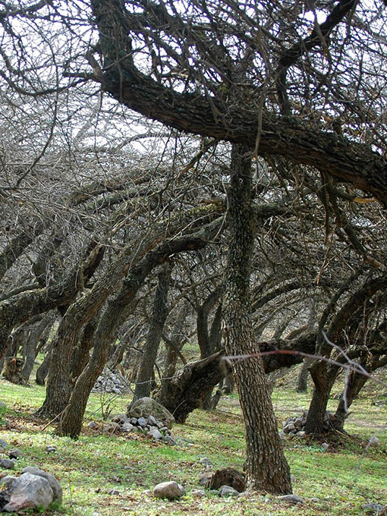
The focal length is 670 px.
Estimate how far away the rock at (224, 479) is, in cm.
658.2
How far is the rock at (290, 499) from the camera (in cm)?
607.8
